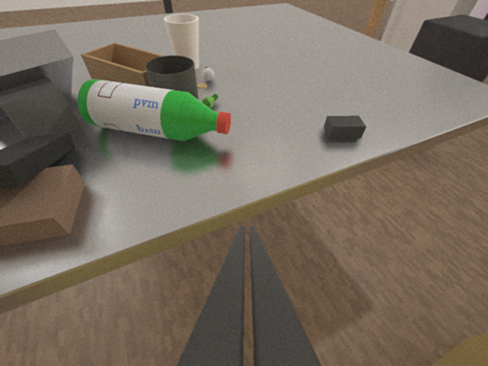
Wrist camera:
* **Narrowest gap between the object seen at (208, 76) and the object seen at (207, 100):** 7.3 centimeters
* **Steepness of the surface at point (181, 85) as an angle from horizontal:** 90°
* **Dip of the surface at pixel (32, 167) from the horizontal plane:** 90°
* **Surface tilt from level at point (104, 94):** 31°
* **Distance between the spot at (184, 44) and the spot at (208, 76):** 8.4 centimeters
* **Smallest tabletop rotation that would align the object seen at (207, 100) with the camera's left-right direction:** 63°
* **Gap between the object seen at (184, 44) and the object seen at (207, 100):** 14.2 centimeters
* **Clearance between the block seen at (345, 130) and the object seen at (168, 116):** 15.3 centimeters
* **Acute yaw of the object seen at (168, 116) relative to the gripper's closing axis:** 14°
